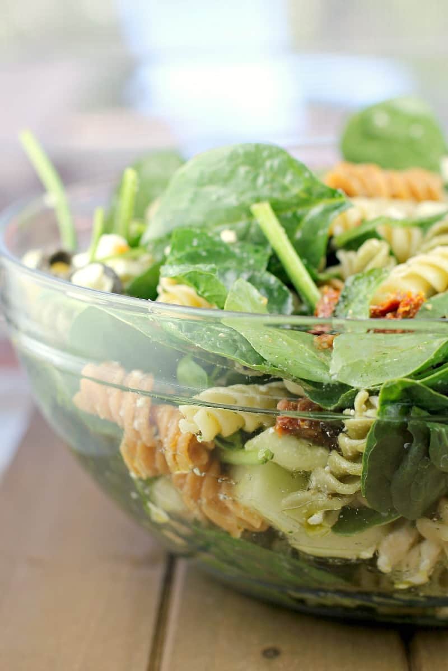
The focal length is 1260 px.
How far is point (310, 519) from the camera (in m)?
0.311
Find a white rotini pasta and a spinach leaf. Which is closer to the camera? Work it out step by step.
White rotini pasta: pixel (336, 472), depth ~ 30.2 cm
Spinach leaf: pixel (242, 188), depth ~ 36.0 cm
Compare the depths: 30.2 < 36.0
Closer: white rotini pasta
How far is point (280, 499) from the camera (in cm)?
31.1
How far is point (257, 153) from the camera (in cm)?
35.8
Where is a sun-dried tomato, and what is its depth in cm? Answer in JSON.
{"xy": [306, 423], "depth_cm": 30.2}
